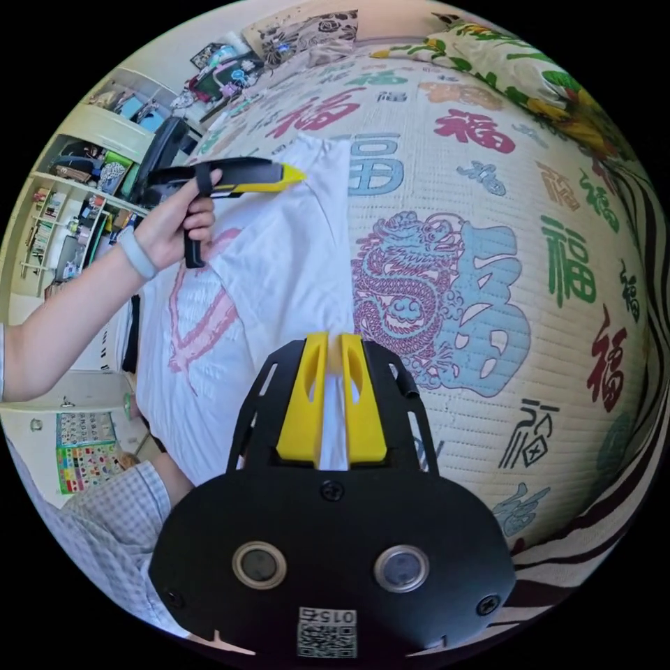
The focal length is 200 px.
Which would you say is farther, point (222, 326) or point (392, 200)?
point (222, 326)

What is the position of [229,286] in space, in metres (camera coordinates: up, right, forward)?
(0.066, -0.131, 0.213)

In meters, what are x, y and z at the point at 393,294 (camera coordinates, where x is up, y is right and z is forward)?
(0.037, 0.044, 0.149)

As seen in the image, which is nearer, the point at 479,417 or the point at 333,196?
the point at 479,417

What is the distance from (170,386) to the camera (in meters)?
0.271

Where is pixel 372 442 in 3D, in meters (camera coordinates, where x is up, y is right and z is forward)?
(-0.035, 0.012, 0.062)

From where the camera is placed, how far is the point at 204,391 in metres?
0.226

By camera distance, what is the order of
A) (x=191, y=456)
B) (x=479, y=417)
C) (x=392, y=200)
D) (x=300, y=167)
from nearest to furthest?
(x=479, y=417)
(x=392, y=200)
(x=300, y=167)
(x=191, y=456)

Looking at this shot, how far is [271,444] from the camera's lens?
6.0cm

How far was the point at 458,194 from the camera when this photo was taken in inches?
5.17

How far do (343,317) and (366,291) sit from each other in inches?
1.12

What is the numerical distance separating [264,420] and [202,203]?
0.249m

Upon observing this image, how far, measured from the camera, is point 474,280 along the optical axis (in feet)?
0.420

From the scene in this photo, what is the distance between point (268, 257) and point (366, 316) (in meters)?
0.126

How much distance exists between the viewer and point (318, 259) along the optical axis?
0.170 meters

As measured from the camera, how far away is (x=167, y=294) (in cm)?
29.0

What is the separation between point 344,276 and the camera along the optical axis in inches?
6.38

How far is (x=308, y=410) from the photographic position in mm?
73

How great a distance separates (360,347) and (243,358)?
0.482 ft

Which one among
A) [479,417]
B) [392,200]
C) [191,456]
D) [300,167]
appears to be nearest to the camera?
[479,417]

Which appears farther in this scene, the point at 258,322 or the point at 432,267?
the point at 258,322

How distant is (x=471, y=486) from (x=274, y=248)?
30.0 centimetres
